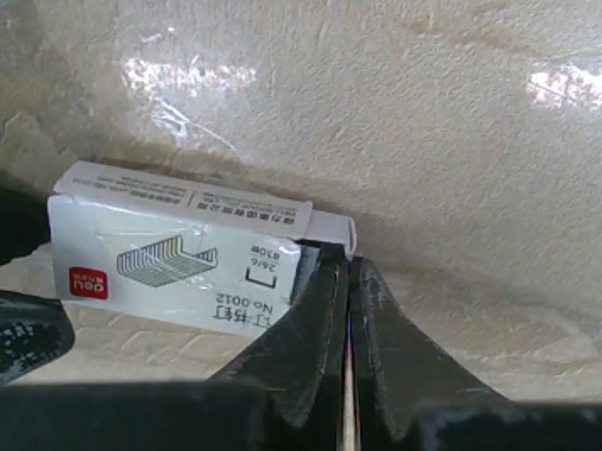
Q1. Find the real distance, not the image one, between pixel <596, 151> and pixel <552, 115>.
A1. around 13 mm

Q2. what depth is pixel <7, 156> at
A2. around 163 mm

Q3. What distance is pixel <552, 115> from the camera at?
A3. around 135 mm

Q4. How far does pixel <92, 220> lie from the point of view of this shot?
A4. around 147 mm

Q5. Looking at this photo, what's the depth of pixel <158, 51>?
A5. around 144 mm

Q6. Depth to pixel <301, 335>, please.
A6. around 98 mm

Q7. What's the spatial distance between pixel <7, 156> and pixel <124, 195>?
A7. around 37 mm

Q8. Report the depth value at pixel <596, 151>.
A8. around 137 mm

